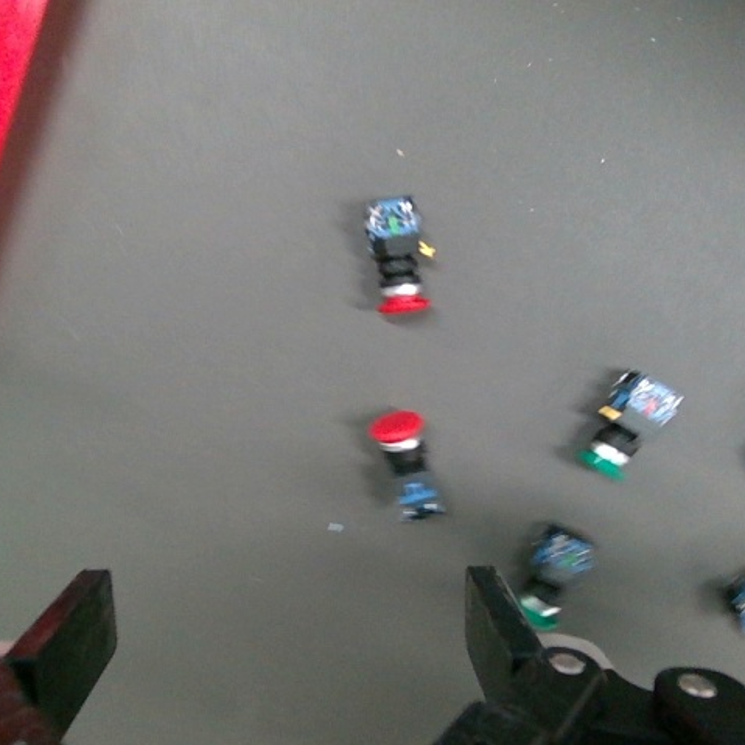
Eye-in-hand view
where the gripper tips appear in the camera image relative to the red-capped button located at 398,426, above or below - below
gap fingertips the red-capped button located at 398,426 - 28.5 cm
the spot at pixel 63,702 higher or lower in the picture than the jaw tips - lower
